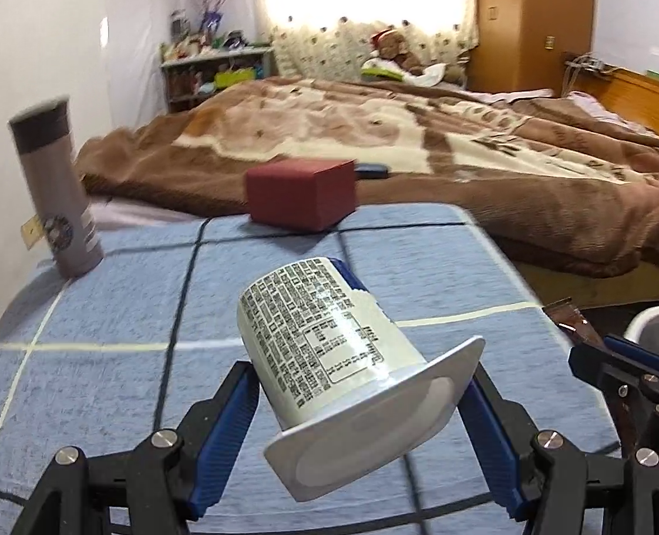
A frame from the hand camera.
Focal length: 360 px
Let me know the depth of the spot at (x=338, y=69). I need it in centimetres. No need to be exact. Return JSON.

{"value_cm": 232}

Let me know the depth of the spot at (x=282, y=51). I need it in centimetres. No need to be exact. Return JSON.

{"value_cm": 216}

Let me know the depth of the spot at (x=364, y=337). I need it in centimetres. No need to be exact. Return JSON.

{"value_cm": 10}

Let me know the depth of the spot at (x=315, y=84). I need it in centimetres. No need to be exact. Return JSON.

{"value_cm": 148}

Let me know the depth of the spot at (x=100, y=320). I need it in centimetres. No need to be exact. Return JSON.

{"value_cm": 29}

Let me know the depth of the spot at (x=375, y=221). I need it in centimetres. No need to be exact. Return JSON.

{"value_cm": 42}

